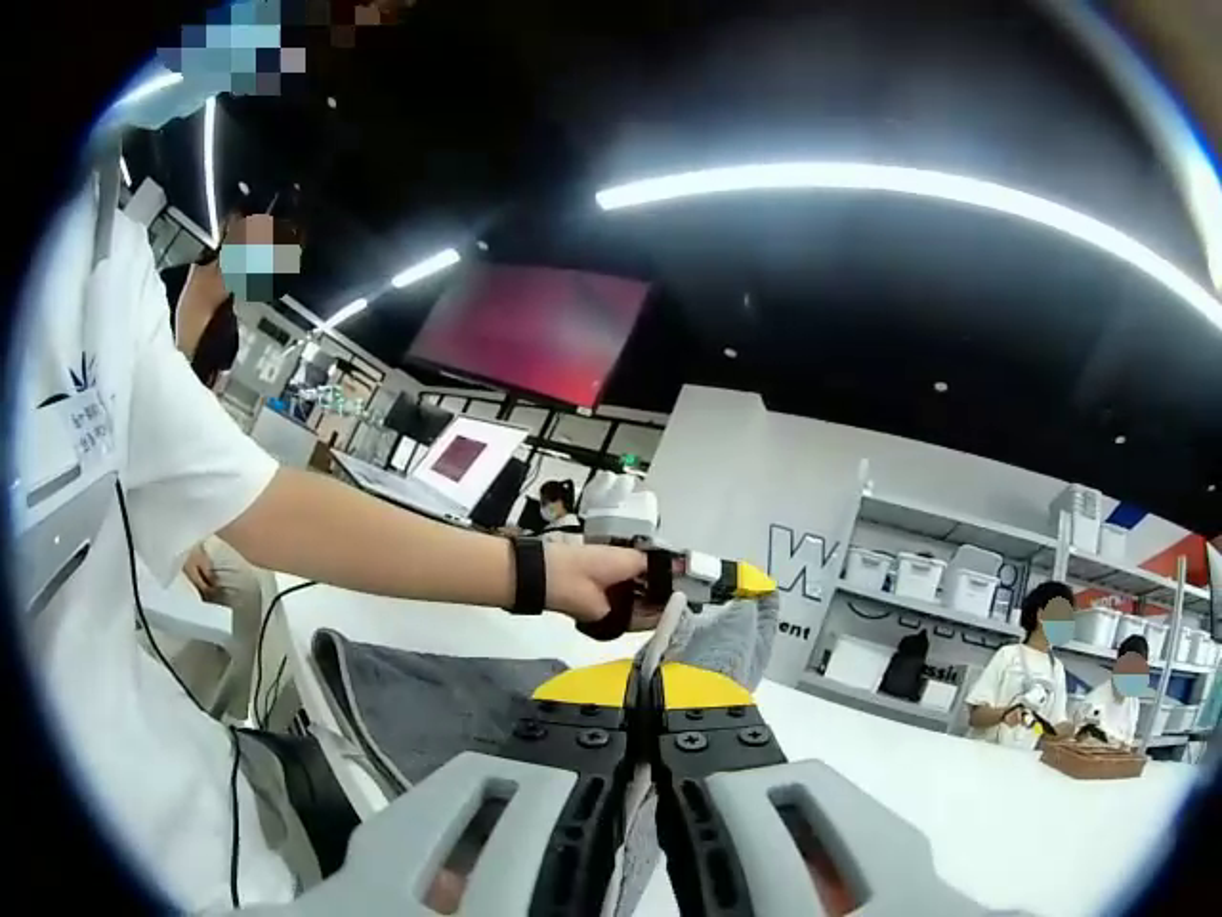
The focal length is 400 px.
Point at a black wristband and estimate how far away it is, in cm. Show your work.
Pixel: (524, 574)
Opposite edges: (527, 537), (527, 614)
Size in the image = 614 - 537 = 77 px
Real size ~ 6.3 cm
Depth = focal length * real size / size in the image = 400 * 6.3 / 77 = 32.7 cm
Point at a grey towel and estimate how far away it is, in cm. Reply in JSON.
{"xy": [459, 698], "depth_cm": 29.1}
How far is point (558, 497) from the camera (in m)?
2.676
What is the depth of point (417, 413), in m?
2.979
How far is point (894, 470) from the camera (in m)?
2.591
